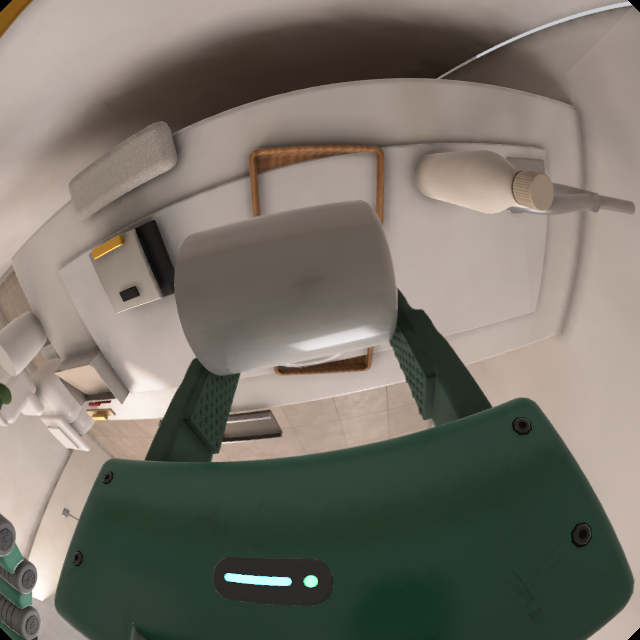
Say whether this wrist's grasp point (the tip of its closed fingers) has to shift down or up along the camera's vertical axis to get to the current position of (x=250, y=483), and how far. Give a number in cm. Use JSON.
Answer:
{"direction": "down", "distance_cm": 3.3}

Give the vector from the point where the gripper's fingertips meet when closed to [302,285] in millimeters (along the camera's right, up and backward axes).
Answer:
(2, 8, 64)

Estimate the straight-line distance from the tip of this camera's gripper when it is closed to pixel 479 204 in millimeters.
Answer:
208

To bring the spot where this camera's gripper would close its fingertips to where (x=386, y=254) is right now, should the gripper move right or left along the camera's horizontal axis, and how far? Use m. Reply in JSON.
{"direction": "right", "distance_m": 0.028}

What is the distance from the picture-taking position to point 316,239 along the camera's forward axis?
0.08 metres

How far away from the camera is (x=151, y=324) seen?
428mm

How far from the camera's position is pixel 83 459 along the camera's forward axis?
1.82 metres

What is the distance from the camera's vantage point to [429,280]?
1.345 feet

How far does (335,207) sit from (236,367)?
0.07 m

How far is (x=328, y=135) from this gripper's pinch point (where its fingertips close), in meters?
0.29

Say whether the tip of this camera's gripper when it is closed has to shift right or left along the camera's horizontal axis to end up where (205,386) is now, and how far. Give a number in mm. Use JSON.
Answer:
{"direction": "left", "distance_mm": 37}

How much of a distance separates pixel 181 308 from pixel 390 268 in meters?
0.07

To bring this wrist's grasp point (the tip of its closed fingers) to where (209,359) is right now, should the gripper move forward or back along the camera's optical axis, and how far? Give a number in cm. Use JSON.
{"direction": "back", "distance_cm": 5.4}

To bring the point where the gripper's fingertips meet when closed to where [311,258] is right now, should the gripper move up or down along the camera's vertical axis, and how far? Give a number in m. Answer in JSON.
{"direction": "up", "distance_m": 0.017}

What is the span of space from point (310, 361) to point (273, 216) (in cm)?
9.3

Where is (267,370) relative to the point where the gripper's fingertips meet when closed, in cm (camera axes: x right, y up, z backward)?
(-9.2, -9.7, -34.5)

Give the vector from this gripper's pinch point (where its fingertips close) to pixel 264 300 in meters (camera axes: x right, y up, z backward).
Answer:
(-0.010, 0.004, 0.064)

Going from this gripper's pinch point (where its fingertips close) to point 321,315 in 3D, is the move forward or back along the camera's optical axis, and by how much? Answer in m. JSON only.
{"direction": "back", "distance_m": 0.061}

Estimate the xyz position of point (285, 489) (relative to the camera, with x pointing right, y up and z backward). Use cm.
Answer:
(-0.6, -3.0, -4.0)

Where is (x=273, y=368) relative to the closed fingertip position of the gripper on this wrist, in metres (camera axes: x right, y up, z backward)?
(-0.080, -0.093, -0.342)
